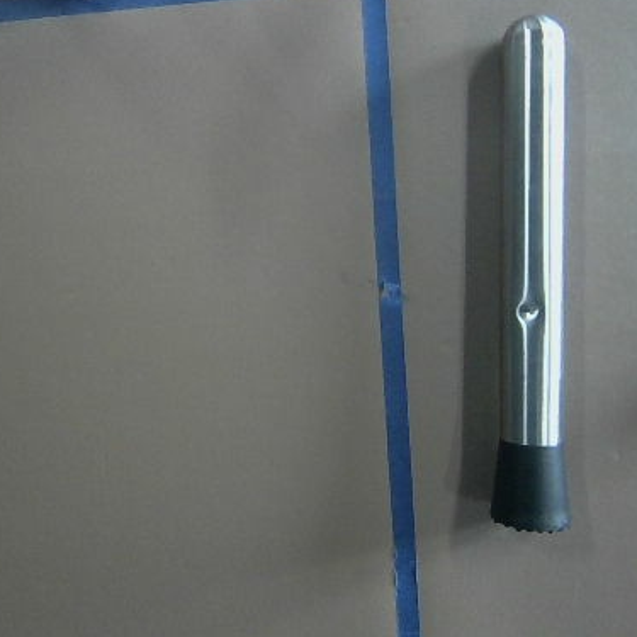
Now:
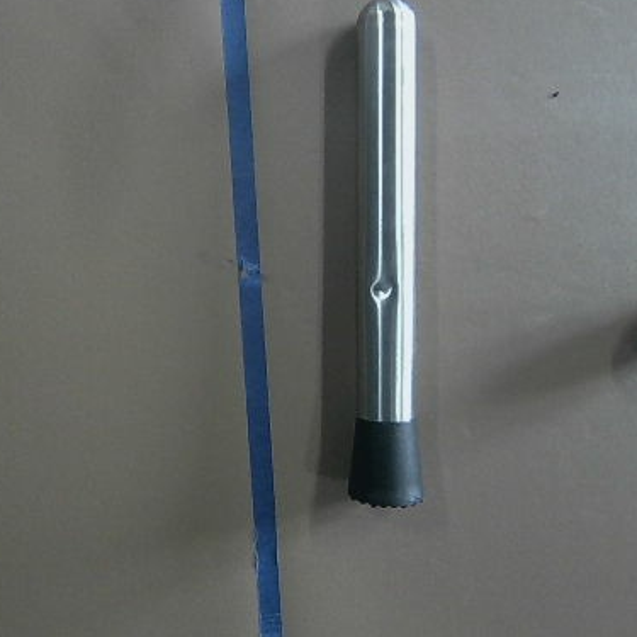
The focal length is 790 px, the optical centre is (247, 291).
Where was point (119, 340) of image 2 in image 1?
[261, 358]
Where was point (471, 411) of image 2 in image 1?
[620, 435]
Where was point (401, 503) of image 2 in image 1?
[547, 528]
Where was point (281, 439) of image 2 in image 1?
[421, 458]
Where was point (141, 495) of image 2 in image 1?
[282, 509]
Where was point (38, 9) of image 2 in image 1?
[186, 40]
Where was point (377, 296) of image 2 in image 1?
[523, 317]
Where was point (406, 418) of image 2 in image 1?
[553, 442]
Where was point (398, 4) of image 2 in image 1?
[545, 21]
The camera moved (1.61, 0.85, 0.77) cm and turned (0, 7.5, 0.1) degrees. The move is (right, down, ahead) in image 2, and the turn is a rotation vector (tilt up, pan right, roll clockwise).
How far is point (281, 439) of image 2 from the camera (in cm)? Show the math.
Match in image 1: (421, 458)
Lens distortion: small
Corrected for the turn = (421, 458) rotated by (0, -7.5, -0.1) degrees = (315, 454)
Shift in x = 315 - 281 = 34 px
Pixels from centre = 315 - 247 = 68 px
Depth = (focal length * move right - pixels from centre * move ahead) / shift = (790 * 1.61 - 68 * 0.77) / 34 = (1271.9 - 52.36) / 34 = 1219.54 / 34 = 35.9 cm
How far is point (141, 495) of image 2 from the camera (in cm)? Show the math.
Match in image 1: (282, 509)
Lens distortion: small
Corrected for the turn = (282, 509) rotated by (0, -7.5, -0.1) degrees = (179, 510)
Shift in x = 179 - 141 = 38 px
Pixels from centre = 179 - 247 = -68 px
Depth = (focal length * move right - pixels from centre * move ahead) / shift = (790 * 1.61 - (-68) * 0.77) / 38 = (1271.9 - (-52.36)) / 38 = 1324.26 / 38 = 34.8 cm
